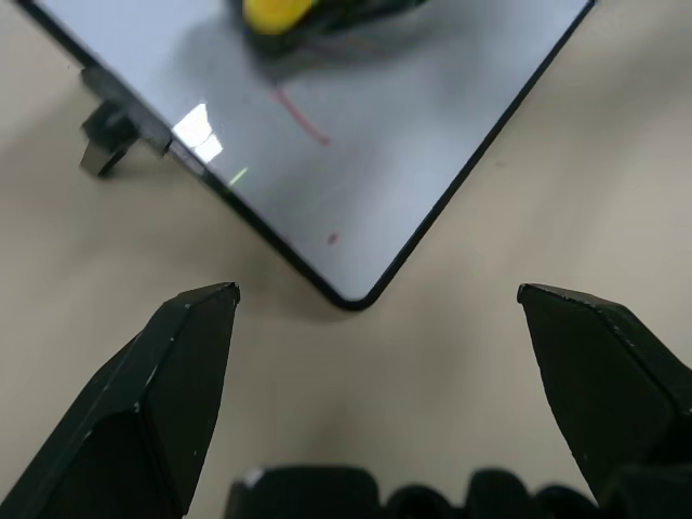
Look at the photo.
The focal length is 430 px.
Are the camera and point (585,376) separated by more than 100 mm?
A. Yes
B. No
B
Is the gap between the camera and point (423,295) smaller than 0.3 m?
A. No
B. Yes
B
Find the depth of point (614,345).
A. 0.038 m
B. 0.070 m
B
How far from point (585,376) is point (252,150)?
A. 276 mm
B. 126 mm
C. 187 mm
B
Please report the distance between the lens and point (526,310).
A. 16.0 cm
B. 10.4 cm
B
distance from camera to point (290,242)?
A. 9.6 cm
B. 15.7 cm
B
